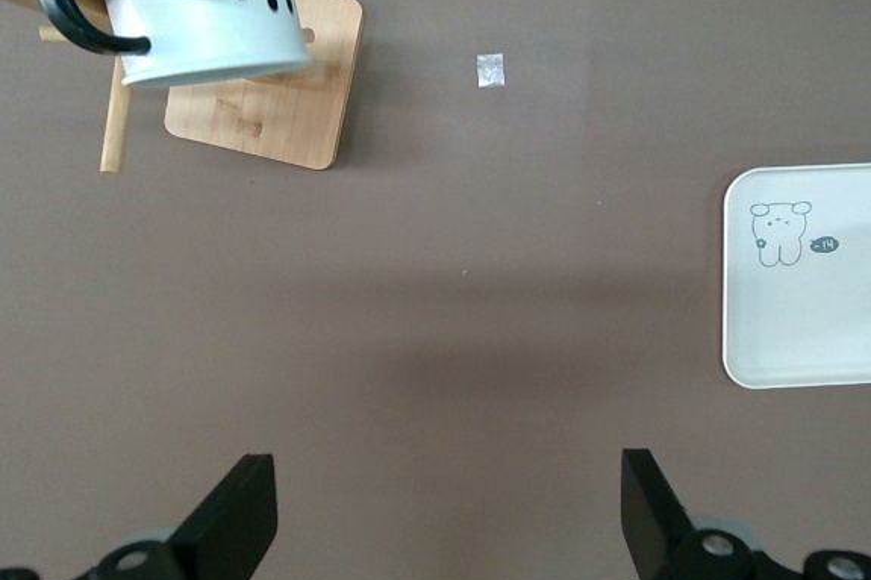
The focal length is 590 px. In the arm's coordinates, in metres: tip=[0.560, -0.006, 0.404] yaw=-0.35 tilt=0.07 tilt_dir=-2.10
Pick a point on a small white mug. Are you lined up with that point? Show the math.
Small white mug: at (203, 12)
Where the gripper would land: (484, 241)
Gap right in the image ≈ -0.110 m
Gap up in the image ≈ 0.148 m
Image right, in the arm's axes = (cos(yaw), sin(yaw)) = (cos(-0.35), sin(-0.35)) = (0.939, -0.343)
Image up, in the arm's axes = (-sin(yaw), cos(yaw)) = (0.343, 0.939)
Move = gap right · image right + gap up · image up = -0.110 · (0.939, -0.343) + 0.148 · (0.343, 0.939) = (-0.053, 0.177) m
New position = tip + move = (0.560, -0.006) + (-0.053, 0.177) = (0.507, 0.171) m
Length of the move = √((-0.053)² + 0.177²) = 0.185 m
Lined up (within 0.02 m)? 0.185 ≥ 0.02, so no
